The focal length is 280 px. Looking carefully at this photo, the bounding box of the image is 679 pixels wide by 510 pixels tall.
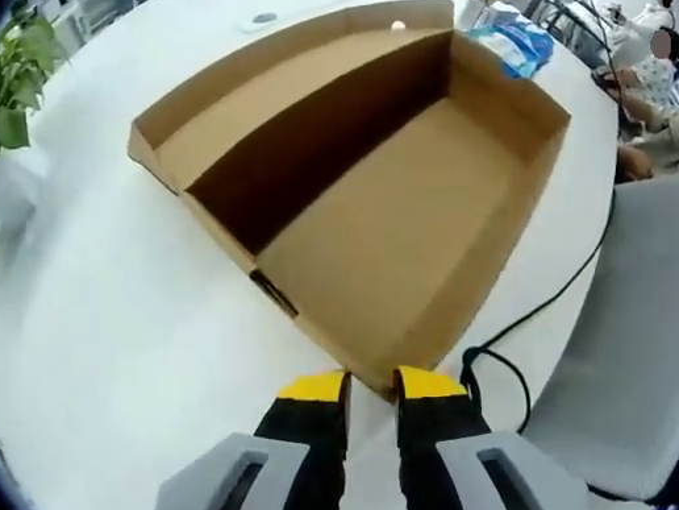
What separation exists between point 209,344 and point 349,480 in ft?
0.499

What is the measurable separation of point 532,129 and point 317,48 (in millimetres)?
262

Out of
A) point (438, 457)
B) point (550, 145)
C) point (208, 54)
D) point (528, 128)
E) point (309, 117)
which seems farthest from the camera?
point (208, 54)

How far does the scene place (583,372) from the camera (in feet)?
0.604

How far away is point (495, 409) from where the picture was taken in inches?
7.29

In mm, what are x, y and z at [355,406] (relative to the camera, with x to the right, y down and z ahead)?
(9, 113, 186)

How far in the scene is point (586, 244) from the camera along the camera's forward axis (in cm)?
23.6

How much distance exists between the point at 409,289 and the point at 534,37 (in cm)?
52.9

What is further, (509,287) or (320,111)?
(509,287)

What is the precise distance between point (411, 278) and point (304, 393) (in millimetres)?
146

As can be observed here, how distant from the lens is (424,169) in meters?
0.241

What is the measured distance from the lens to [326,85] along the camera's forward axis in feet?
0.523

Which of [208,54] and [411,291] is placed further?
[208,54]

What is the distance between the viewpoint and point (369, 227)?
222mm

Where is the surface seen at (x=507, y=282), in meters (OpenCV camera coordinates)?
(0.151, 0.026, 0.218)

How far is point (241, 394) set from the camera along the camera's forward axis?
0.184 meters

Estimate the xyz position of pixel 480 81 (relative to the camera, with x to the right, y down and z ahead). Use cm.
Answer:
(14.4, -18.5, 22.3)

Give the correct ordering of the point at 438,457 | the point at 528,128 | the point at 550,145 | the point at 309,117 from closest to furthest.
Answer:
the point at 438,457 → the point at 309,117 → the point at 550,145 → the point at 528,128

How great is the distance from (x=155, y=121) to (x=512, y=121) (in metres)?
0.369

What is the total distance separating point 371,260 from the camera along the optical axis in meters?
0.214

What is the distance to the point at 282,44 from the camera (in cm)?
24.4

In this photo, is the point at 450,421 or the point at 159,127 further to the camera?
the point at 159,127

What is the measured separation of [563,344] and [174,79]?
1.851 feet
